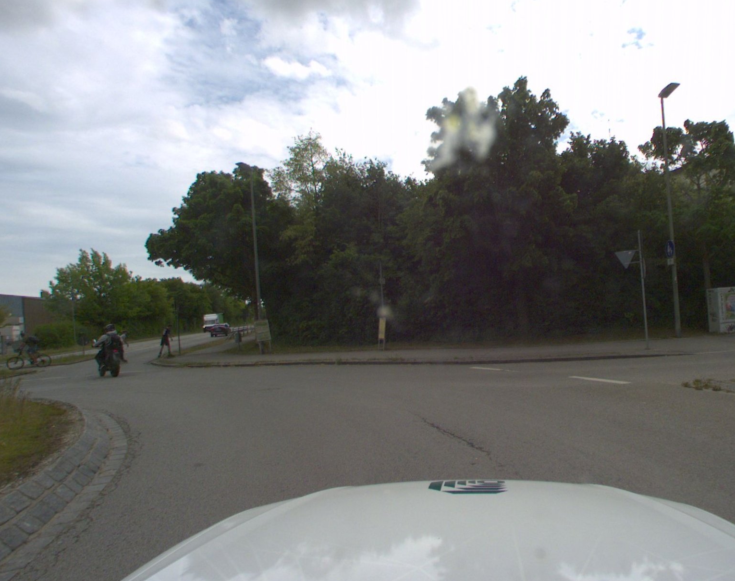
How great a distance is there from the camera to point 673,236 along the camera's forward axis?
16.9m

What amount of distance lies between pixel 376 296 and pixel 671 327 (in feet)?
38.9

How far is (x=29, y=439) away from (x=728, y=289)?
1806cm

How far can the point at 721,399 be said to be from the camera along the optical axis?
5.62 m

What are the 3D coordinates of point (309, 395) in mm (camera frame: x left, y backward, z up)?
(1027, -9246, -1973)

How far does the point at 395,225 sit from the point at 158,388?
14.1 metres

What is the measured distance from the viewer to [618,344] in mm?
13069

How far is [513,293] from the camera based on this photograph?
17.7m

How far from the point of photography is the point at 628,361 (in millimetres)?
10466

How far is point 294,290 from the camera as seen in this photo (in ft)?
86.6

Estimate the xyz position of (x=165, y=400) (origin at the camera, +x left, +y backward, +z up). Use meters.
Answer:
(3.94, -10.40, -2.20)

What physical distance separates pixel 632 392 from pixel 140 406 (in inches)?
346

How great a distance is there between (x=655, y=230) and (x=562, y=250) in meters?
3.73

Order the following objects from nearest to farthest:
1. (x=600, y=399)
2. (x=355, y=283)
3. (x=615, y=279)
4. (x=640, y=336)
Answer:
(x=600, y=399) → (x=640, y=336) → (x=615, y=279) → (x=355, y=283)

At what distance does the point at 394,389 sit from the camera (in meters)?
8.87

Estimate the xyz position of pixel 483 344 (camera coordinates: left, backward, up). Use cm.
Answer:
(-411, -1580, -188)

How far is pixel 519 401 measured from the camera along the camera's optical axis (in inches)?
273

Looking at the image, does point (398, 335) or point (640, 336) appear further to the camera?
point (398, 335)

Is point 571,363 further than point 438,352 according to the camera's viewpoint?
No

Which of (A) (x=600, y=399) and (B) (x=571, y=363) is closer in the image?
(A) (x=600, y=399)

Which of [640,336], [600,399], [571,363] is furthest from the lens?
[640,336]

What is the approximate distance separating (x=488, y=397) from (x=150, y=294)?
261ft

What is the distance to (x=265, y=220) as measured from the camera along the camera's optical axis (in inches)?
969
